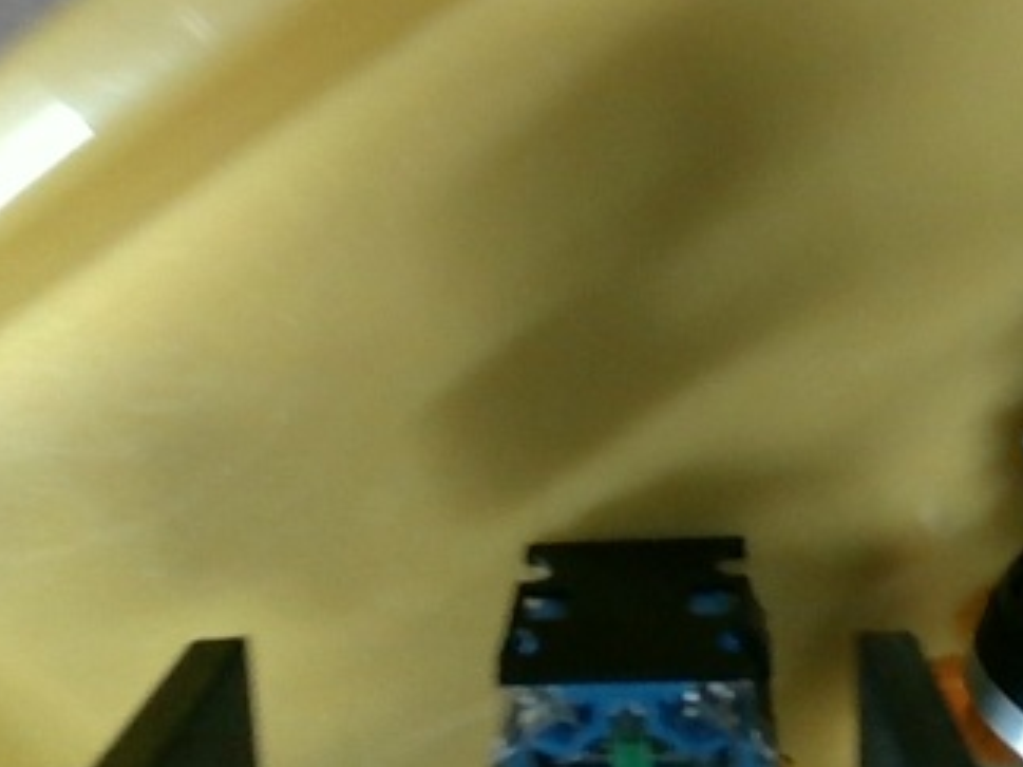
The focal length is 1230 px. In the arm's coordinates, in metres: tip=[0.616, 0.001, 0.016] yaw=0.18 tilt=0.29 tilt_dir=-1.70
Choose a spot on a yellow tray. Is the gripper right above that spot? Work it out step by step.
Yellow tray: at (609, 141)
Going straight down, the gripper lands at: (553, 673)
Offset right in the picture ~ 0.006 m
Offset up in the picture ~ 0.069 m
Picture right, in the arm's axes = (cos(yaw), sin(yaw)) = (cos(0.18), sin(0.18)) = (0.984, 0.179)
Picture up, in the arm's axes = (-sin(yaw), cos(yaw)) = (-0.179, 0.984)
Move = offset right * picture right + offset up * picture up = 0.006 * (0.984, 0.179) + 0.069 * (-0.179, 0.984) = (-0.006, 0.069) m
Target = tip + move = (0.616, 0.001) + (-0.006, 0.069) = (0.610, 0.070) m
Length of the move = sqrt((-0.006)**2 + 0.069**2) = 0.069 m
Lined up (within 0.02 m)? 0.069 >= 0.02, so no
